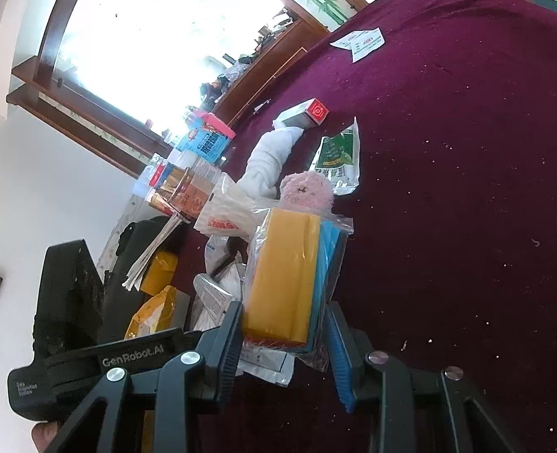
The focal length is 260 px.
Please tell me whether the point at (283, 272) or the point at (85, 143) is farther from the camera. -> point at (85, 143)
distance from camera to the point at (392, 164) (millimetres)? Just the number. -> 171
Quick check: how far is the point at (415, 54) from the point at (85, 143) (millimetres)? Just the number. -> 1978
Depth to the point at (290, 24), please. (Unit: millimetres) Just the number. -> 916
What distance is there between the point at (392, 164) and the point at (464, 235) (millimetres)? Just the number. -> 84
